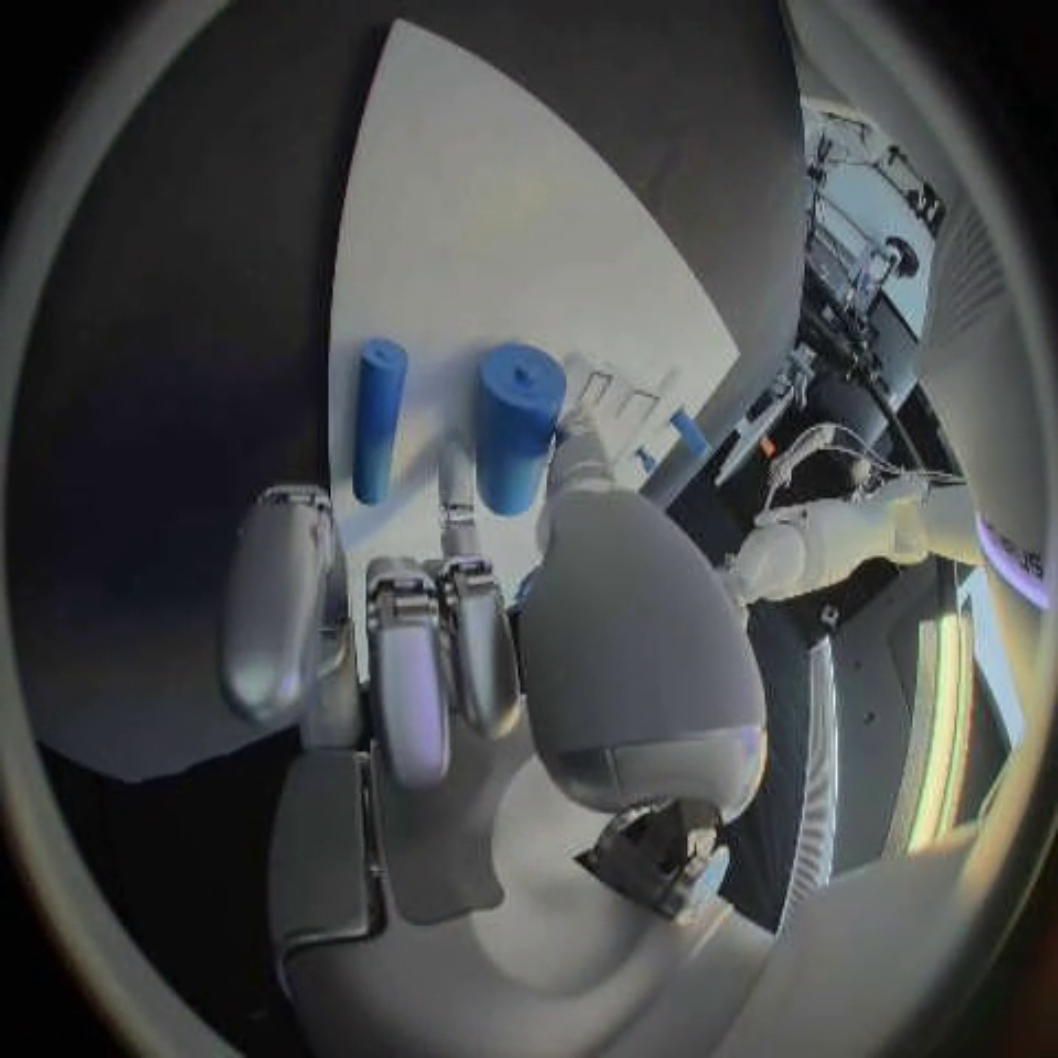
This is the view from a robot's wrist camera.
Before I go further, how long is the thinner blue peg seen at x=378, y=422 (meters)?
around 0.047 m
